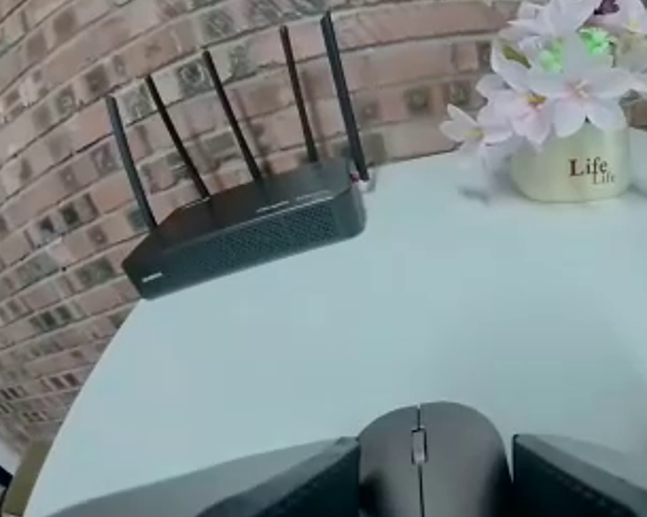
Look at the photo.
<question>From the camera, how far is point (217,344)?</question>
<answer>Its depth is about 0.234 meters.</answer>
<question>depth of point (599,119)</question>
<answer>The camera is 0.153 meters from point (599,119).</answer>
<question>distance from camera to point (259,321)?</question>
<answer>Estimated at 0.241 meters.</answer>
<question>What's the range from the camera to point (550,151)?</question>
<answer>0.229 meters or so.</answer>
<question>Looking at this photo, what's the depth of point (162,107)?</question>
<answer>It's 0.421 meters away.</answer>
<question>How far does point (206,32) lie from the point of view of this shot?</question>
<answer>I'd say 0.439 meters.</answer>
